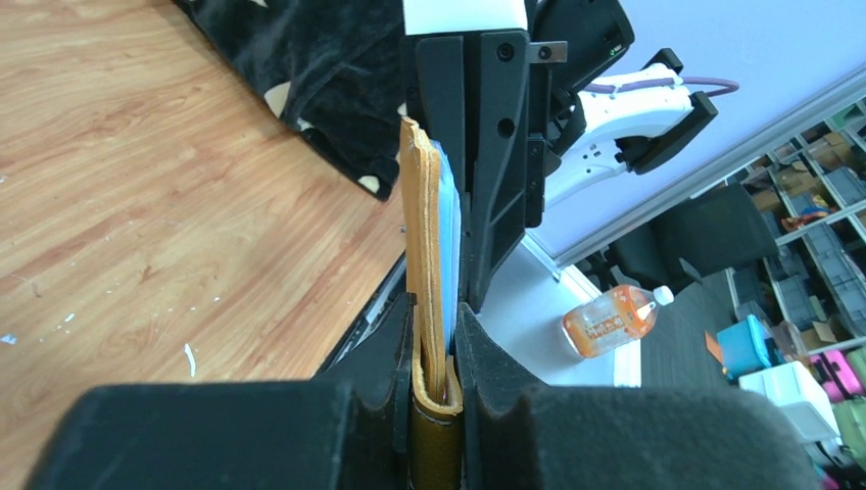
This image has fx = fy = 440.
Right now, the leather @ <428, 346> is 39 millimeters from the gripper tips.
